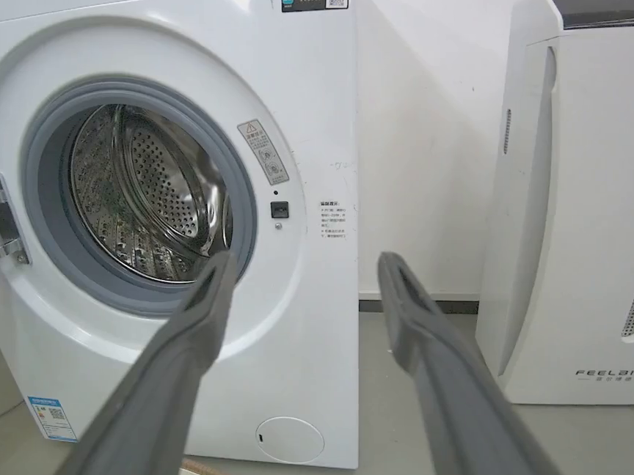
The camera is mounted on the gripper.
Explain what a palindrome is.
A palindrome is a word or phrase that reads the same forwards and backwards.
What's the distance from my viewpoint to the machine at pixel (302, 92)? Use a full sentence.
Seen from the camera, the machine at pixel (302, 92) lies at a depth of 15.2 inches.
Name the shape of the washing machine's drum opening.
Round
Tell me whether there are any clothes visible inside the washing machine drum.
No, it looks empty
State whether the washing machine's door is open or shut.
Open
